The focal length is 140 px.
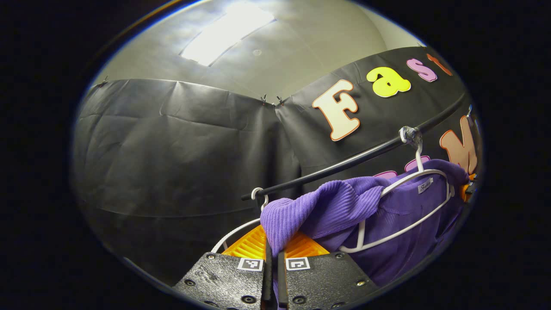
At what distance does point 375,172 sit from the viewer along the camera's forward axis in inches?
18.02

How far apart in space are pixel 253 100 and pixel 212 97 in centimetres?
29.3

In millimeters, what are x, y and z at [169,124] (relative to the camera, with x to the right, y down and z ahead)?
(-372, -130, 366)

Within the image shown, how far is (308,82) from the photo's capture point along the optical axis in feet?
2.813

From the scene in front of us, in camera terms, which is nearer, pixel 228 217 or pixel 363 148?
pixel 228 217

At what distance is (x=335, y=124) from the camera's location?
62.1cm

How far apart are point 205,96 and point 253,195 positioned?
56.2 cm

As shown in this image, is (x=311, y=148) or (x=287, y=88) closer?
(x=311, y=148)

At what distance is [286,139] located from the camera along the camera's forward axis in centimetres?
81.5

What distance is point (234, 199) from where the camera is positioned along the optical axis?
414mm

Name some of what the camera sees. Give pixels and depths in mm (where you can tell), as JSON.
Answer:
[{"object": "thin white wire hanger", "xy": [402, 231]}, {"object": "black rail", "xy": [345, 163], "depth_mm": 217}]

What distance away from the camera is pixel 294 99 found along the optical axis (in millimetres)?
858

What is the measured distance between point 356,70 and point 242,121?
2.400ft

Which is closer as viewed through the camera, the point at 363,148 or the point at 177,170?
the point at 177,170

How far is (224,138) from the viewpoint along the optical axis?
51.1 cm

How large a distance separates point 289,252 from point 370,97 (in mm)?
726

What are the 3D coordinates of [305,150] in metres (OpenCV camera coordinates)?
(0.164, -0.042, 0.737)

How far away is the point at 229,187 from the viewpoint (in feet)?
1.392
